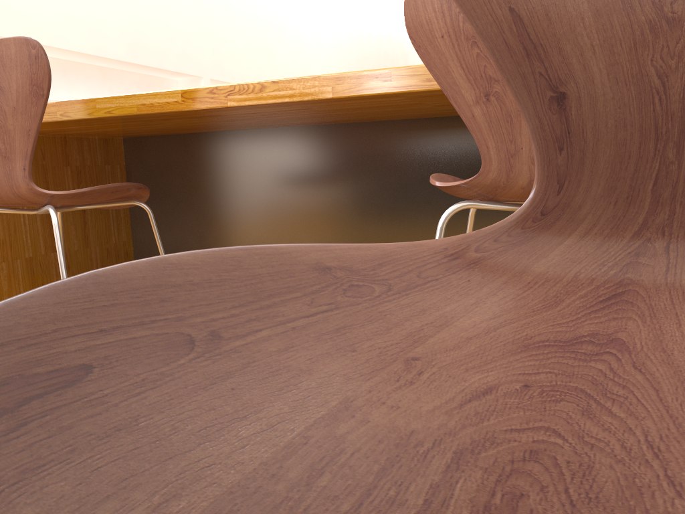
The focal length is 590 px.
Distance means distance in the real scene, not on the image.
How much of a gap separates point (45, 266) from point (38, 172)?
0.31m

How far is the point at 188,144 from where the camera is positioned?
2.19 metres

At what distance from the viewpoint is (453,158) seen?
184 centimetres

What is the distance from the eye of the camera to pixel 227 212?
7.13 ft

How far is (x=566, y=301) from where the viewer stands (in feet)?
0.74

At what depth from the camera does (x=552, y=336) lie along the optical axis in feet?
0.65

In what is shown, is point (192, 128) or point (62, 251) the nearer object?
point (62, 251)

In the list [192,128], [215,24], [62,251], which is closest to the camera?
[62,251]

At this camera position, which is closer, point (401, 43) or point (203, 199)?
point (203, 199)

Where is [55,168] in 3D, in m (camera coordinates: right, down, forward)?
(-0.97, -0.30, 2.00)

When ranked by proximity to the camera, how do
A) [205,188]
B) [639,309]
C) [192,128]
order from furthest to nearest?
[205,188] > [192,128] > [639,309]

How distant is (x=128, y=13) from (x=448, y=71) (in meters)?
3.16

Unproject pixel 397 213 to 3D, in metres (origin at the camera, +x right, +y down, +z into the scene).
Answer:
(0.18, -0.14, 1.94)

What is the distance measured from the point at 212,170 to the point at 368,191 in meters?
0.60

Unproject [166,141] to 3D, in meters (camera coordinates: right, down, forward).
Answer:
(-0.66, -0.43, 2.22)

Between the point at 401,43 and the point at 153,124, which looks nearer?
the point at 153,124

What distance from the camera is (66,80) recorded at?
3297 mm

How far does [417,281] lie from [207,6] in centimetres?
440

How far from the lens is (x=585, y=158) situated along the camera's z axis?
0.82 ft

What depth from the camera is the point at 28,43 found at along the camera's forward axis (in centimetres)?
113

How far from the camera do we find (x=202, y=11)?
410 centimetres

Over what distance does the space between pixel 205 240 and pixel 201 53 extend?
7.71 ft

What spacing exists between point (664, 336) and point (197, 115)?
1.39 metres
